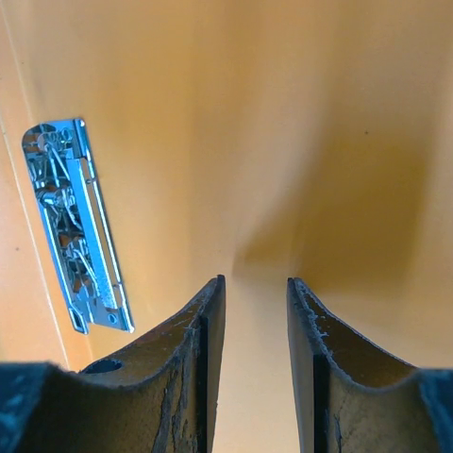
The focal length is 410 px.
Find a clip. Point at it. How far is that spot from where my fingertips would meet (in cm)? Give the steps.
Where the fingertips would meet: pixel (255, 285), depth ≈ 14.9 cm
Clip: pixel (75, 226), depth ≈ 18.4 cm
Ahead = object depth − fingertip depth = 18.4 − 14.9 = 3.5 cm
Right of the fingertips ≈ -8.3 cm
Down from the fingertips ≈ -2.1 cm
Distance = √(ahead² + right² + down²) = √(3.5² + (-8.3)² + (-2.1)²) = 9.2 cm
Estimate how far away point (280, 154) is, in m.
0.139
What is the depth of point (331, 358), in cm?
7.8
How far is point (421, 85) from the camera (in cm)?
11.5
